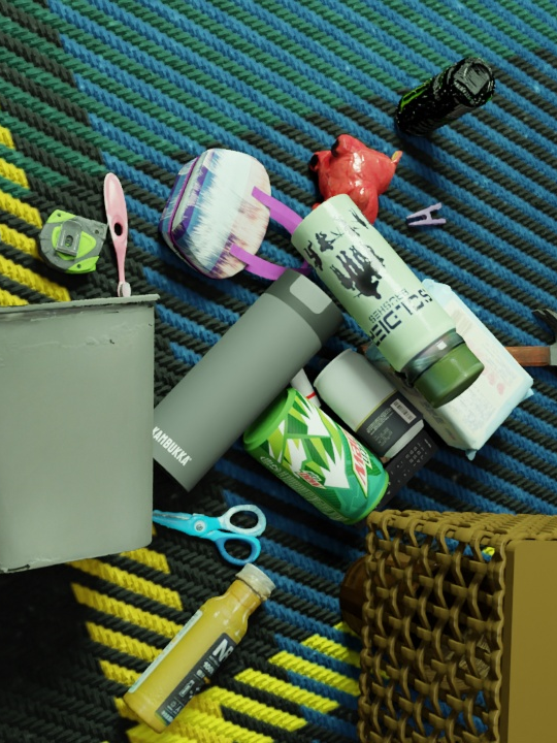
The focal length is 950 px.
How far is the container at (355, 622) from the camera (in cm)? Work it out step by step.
Edge pixels: (343, 577), (486, 676)
Real size parallel to the image plane ≈ 18.0 cm
Size in pixels = √((486 - 343)² + (676 - 577)²) = 174 px
Depth = focal length · real size / size in pixels = 950 · 18.0 / 174 = 98.3 cm
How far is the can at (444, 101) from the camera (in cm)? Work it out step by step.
Edge pixels: (397, 127), (492, 70)
Real size parallel to the image plane ≈ 12.2 cm
Size in pixels = √((492 - 397)² + (127 - 70)²) = 111 px
Depth = focal length · real size / size in pixels = 950 · 12.2 / 111 = 104.4 cm
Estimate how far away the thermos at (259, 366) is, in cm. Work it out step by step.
Edge pixels: (320, 287), (156, 465)
Real size parallel to the image plane ≈ 24.4 cm
Size in pixels = √((320 - 156)² + (465 - 287)²) = 242 px
Depth = focal length · real size / size in pixels = 950 · 24.4 / 242 = 95.8 cm
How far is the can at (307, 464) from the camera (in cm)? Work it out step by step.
Edge pixels: (264, 413), (376, 506)
Real size parallel to the image plane ≈ 15.4 cm
Size in pixels = √((376 - 264)² + (506 - 413)²) = 146 px
Depth = focal length · real size / size in pixels = 950 · 15.4 / 146 = 100.2 cm
